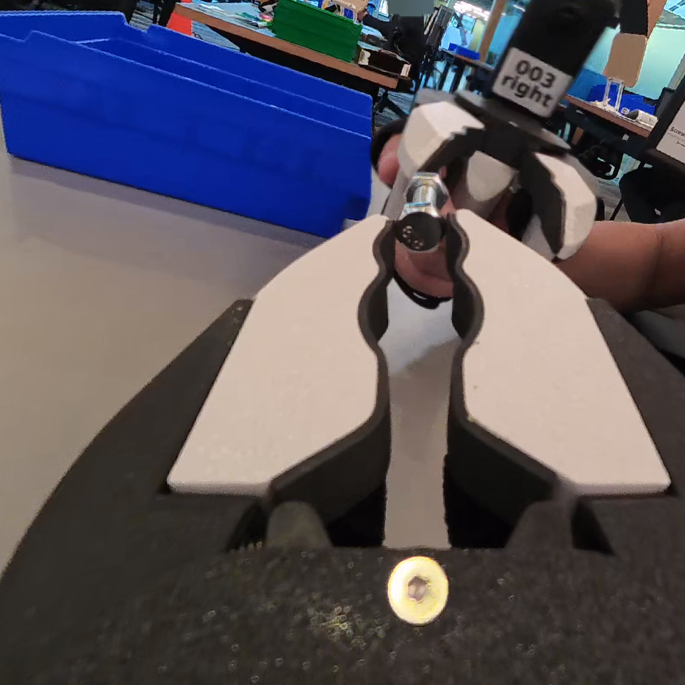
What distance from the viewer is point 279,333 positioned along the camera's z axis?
3.56 inches

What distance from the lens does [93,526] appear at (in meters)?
0.07

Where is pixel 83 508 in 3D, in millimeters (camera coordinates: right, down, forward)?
(-30, 19, 71)

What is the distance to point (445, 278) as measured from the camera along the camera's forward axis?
26.8 cm

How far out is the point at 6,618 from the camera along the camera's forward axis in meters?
0.06

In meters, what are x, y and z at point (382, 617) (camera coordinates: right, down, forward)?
(0.005, 0.026, 0.053)

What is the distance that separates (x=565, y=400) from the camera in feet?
0.23

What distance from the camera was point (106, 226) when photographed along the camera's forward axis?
0.36 m

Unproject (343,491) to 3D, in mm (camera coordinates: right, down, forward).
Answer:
(2, 21, 77)

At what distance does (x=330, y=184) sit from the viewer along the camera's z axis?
397 mm

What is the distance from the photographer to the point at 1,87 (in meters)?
0.37

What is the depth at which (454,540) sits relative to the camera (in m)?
0.23
